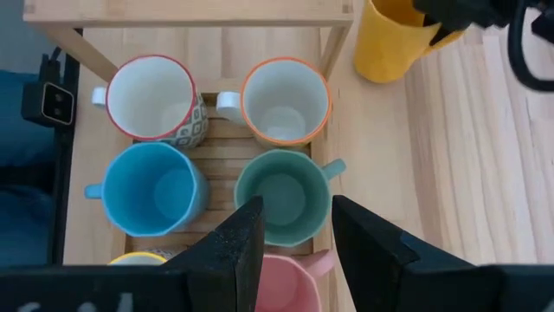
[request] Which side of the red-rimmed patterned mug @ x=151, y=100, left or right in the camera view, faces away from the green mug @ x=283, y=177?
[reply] left
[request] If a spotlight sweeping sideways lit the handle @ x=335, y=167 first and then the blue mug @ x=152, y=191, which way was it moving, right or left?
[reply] left
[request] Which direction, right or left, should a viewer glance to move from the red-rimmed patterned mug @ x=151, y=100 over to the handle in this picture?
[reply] right
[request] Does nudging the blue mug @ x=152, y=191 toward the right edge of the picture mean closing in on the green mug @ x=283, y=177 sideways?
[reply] yes
